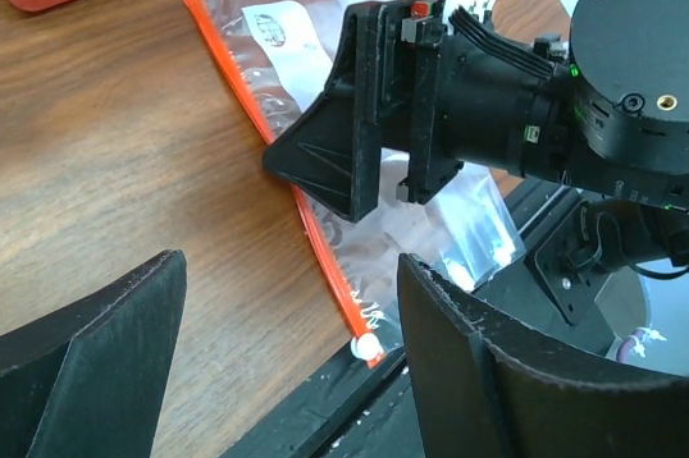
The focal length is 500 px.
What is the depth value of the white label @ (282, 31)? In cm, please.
35.6 centimetres.
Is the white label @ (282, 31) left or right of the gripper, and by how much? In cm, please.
Left 1.6 centimetres.
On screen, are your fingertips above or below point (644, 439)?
Above.
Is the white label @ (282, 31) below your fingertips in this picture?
No.
